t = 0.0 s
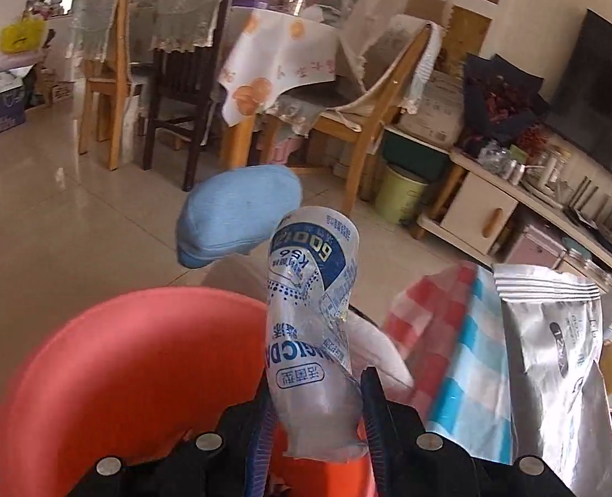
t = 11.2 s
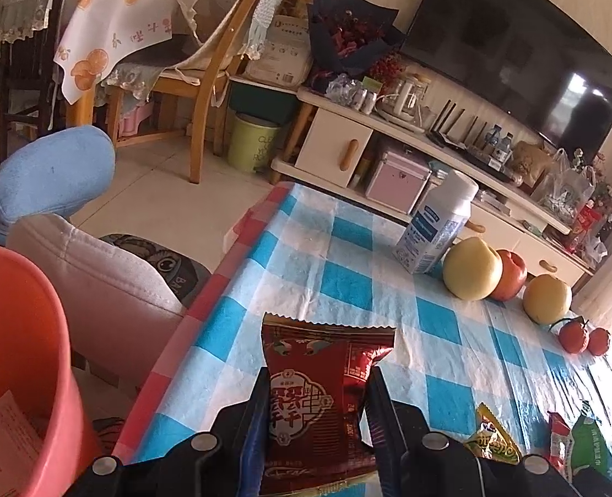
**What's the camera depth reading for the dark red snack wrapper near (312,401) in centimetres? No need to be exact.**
It's roughly 10 centimetres from the lens.

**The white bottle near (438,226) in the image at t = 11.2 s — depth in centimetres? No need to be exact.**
About 37 centimetres.

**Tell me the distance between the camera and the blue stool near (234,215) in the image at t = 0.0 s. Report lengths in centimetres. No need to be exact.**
The depth is 47 centimetres.

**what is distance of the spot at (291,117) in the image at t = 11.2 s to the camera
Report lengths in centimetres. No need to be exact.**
It's roughly 141 centimetres from the lens.

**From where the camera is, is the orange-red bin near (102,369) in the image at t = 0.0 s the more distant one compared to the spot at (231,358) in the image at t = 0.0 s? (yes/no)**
No.

